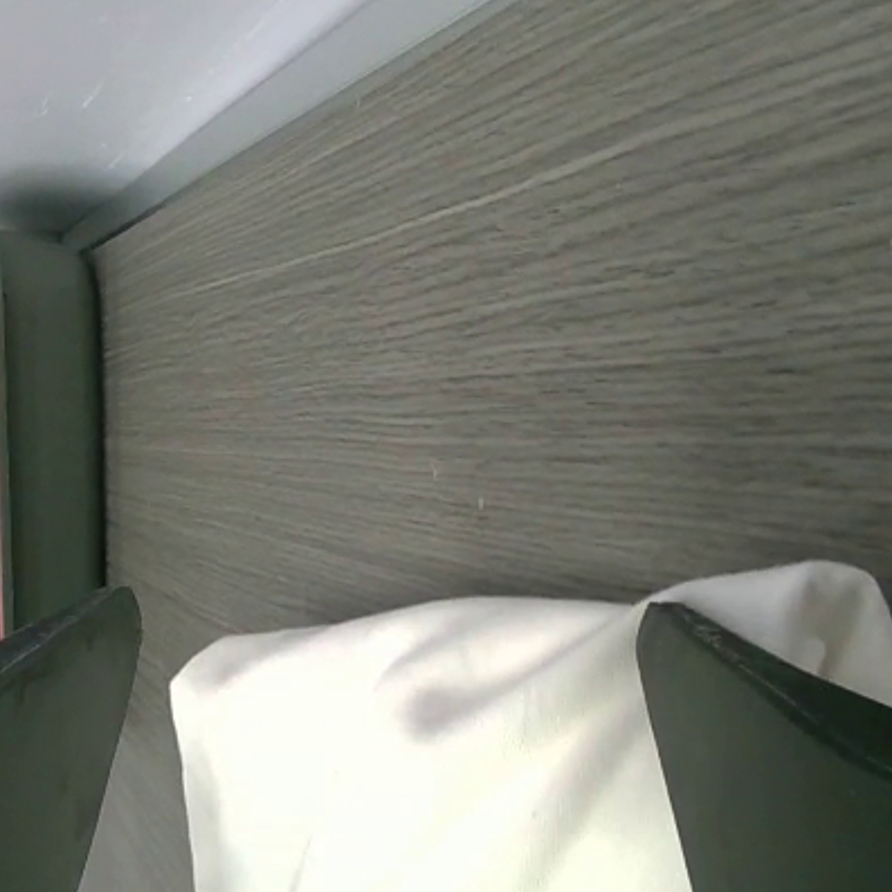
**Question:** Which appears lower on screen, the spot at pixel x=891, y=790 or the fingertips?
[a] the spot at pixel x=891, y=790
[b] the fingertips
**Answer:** a

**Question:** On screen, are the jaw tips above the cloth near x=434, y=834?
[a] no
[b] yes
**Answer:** b

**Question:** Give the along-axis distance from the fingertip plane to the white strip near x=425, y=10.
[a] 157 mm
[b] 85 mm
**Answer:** a

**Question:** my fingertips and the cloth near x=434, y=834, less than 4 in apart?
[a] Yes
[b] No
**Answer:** a

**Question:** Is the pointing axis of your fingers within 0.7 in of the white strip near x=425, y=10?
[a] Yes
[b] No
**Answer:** b

